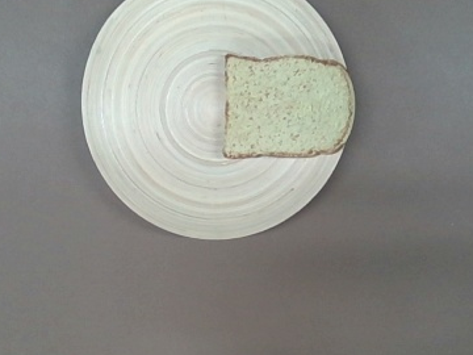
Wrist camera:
Sliding the camera sideways to centre the plate at (x=154, y=82), which way should it move, right or left?
left
If the frame stays fixed, which way must the picture move to put the plate at (x=154, y=82) in the centre, right or left?
right
